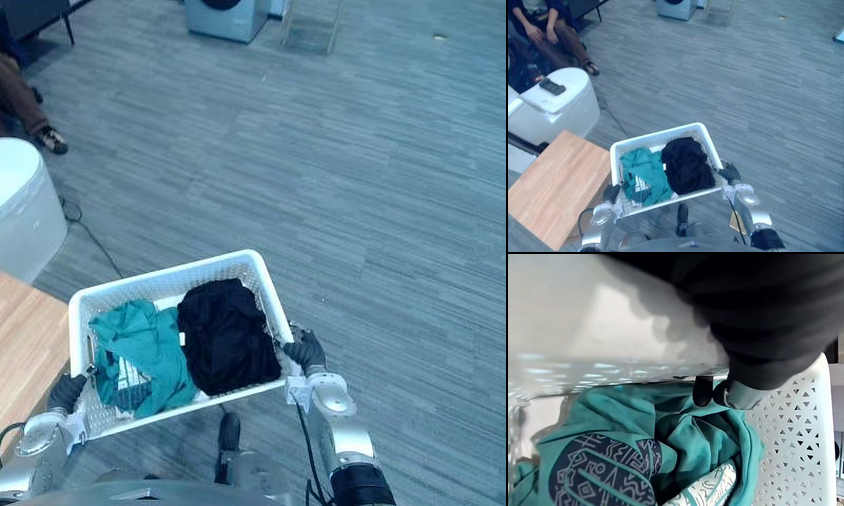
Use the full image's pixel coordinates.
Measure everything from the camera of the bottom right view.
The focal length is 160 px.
Pixel (x=698, y=288) and pixel (x=562, y=459): how much farther off is the second one in cm?
Looks like 4.4 cm.
What is the distance between the camera and pixel (x=585, y=287) in cm?
Roughly 4.1 cm.
Range to pixel (x=543, y=417) in cm?
I'd say 13.4 cm.
Give the depth of pixel (x=583, y=377) relative to the camera. (Unit: cm)
8.2 cm from the camera.
which one closer to camera, pixel (x=684, y=428) or pixel (x=783, y=448)?
Pixel (x=684, y=428), it seems.
Determine the distance from pixel (x=698, y=288) to pixel (x=583, y=377). (Unit: cm)
Around 7.1 cm.
